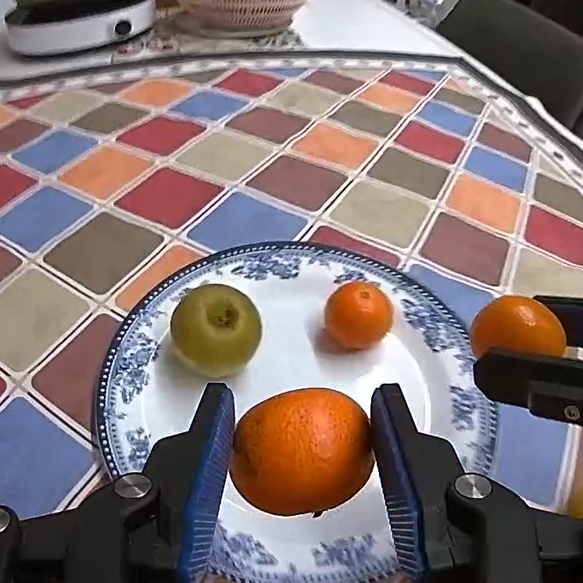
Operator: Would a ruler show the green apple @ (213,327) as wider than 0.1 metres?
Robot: nope
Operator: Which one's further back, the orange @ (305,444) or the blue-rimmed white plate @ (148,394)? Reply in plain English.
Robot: As for the orange @ (305,444) and the blue-rimmed white plate @ (148,394), the farther away is the blue-rimmed white plate.
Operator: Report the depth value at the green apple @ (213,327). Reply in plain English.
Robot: The green apple @ (213,327) lies at roughly 0.231 metres from the camera.
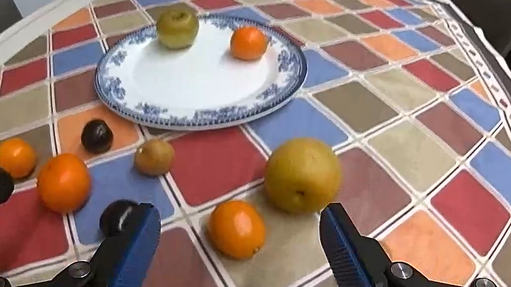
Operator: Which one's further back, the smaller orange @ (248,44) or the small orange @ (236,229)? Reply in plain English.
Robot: As for the smaller orange @ (248,44) and the small orange @ (236,229), the farther away is the smaller orange.
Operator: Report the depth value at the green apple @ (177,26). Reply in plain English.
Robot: The green apple @ (177,26) lies at roughly 0.318 metres from the camera.
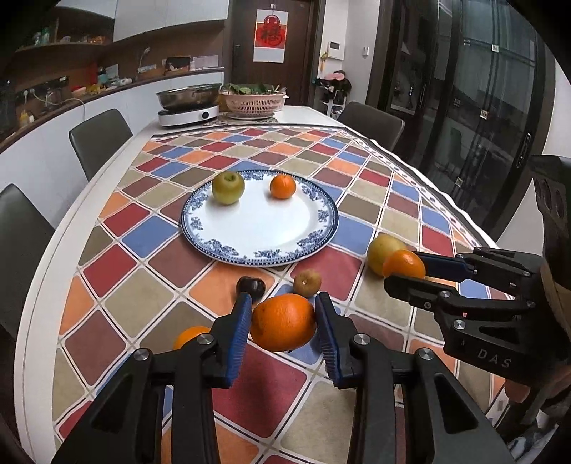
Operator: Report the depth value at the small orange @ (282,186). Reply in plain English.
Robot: The small orange @ (282,186) lies at roughly 0.316 metres from the camera.
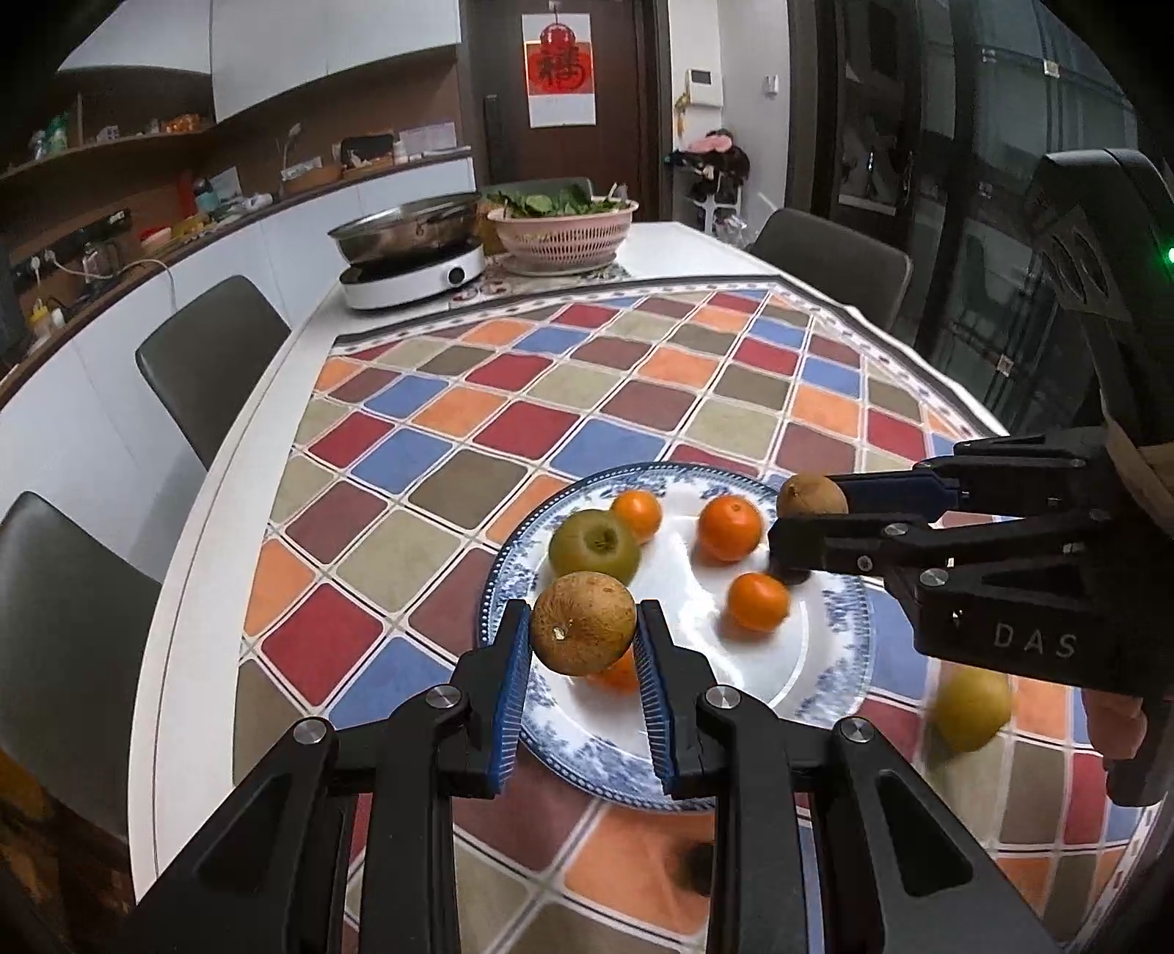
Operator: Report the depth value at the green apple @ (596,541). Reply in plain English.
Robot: The green apple @ (596,541) lies at roughly 0.222 metres from the camera.
